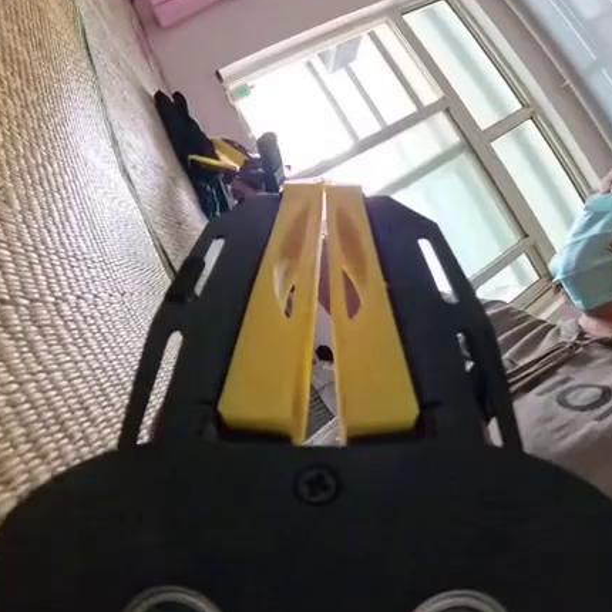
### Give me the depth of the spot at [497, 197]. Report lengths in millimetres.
I'd estimate 2266 millimetres.

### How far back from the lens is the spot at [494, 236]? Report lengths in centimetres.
230.6 centimetres from the camera.

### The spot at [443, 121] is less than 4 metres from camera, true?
yes

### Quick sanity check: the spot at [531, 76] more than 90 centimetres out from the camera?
yes

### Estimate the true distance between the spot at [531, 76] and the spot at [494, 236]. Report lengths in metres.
roughly 1.101 metres

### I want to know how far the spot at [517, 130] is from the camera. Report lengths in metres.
Approximately 2.252 metres.

